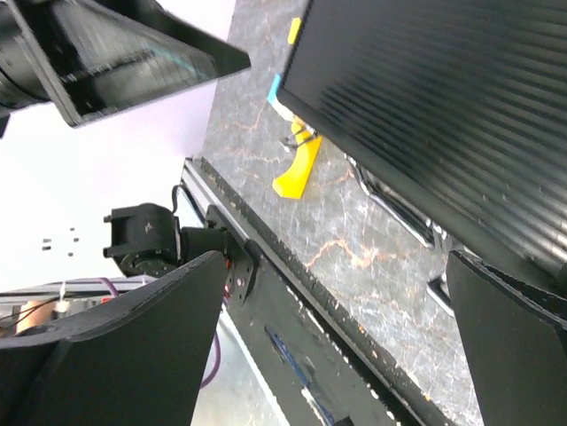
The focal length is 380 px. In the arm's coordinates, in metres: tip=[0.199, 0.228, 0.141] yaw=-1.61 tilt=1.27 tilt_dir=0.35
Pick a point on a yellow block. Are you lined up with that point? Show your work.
Yellow block: at (290, 184)
Where the gripper would land, going straight down: (442, 265)
Gap right in the image ~ -0.227 m
Gap up in the image ~ 0.100 m
Image right, in the arm's axes = (cos(yaw), sin(yaw)) = (cos(-1.61), sin(-1.61)) = (-0.039, -0.999)
Image up, in the arm's axes = (-sin(yaw), cos(yaw)) = (0.999, -0.039)
Move = gap right * image right + gap up * image up = -0.227 * (-0.039, -0.999) + 0.100 * (0.999, -0.039) = (0.109, 0.223) m
Target = tip + move = (0.199, 0.228) + (0.109, 0.223) = (0.308, 0.451) m
Length of the move = sqrt(0.109**2 + 0.223**2) = 0.248 m
Lined up (within 0.02 m)? 0.248 >= 0.02, so no
